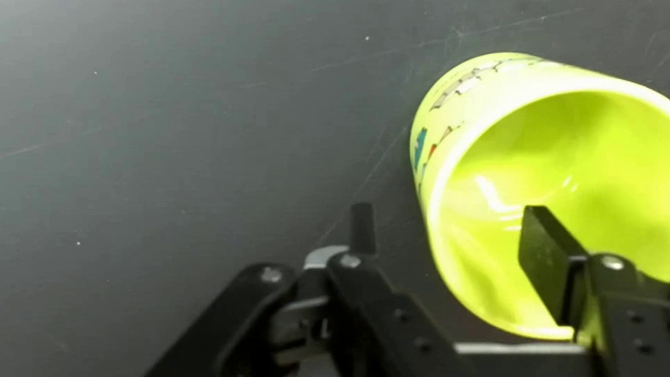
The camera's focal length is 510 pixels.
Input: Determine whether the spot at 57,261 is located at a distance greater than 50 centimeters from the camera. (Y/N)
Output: N
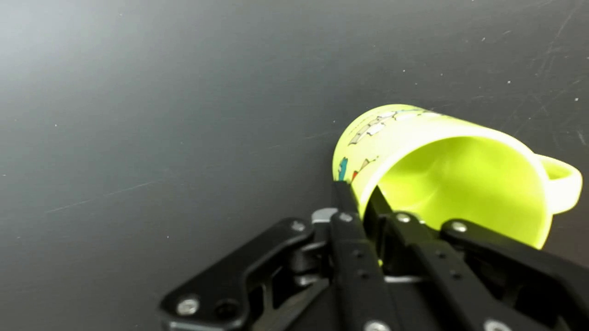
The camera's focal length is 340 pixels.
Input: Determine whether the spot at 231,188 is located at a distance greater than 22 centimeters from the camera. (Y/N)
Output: Y
